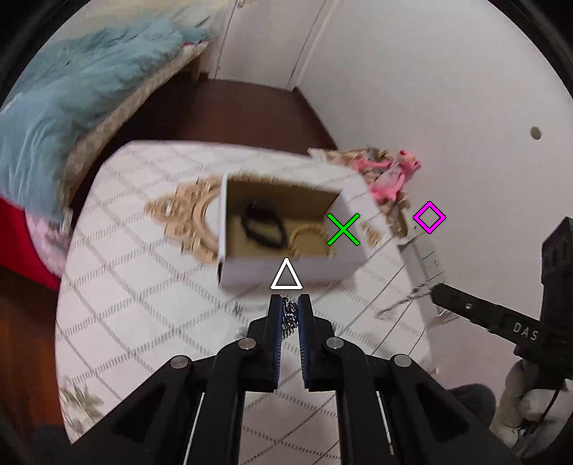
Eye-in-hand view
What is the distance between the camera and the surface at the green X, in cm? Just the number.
31.4
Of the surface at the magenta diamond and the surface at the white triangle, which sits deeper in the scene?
surface at the magenta diamond
